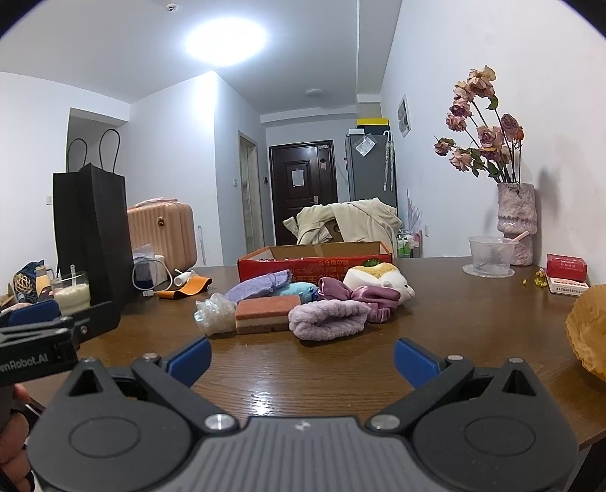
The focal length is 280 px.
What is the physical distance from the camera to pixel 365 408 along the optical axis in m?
0.226

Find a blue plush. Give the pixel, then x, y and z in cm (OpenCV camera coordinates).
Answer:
(299, 289), at (-1.0, 2.9, 48.2)

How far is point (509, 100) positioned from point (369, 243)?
2.363ft

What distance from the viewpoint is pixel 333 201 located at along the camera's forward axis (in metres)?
4.940

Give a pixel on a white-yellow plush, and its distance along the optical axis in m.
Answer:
(383, 278), 0.481 m

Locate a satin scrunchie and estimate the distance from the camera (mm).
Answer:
(360,295), 407 mm

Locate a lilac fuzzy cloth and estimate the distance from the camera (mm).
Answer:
(327, 320), 365 mm

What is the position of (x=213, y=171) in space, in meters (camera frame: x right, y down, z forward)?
(-1.017, -1.132, 2.887)

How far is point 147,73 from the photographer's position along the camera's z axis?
2243 millimetres

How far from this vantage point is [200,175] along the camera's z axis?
2.915 m

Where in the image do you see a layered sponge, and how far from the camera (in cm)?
(267, 313), 39.8 cm

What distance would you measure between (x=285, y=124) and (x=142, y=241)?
473.6 centimetres

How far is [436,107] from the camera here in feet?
4.467

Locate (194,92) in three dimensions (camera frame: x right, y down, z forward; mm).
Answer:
(-1323, -2166, 2687)

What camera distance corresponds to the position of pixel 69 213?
42.7 cm

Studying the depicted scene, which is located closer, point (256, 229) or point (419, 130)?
point (419, 130)

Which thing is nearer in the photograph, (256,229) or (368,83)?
(368,83)

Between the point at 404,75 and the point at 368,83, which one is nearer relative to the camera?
the point at 404,75

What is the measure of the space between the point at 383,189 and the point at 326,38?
1878mm

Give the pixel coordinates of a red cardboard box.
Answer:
[314,260]

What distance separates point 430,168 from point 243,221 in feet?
8.871

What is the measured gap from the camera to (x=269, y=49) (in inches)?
90.80

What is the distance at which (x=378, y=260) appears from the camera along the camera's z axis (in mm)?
551
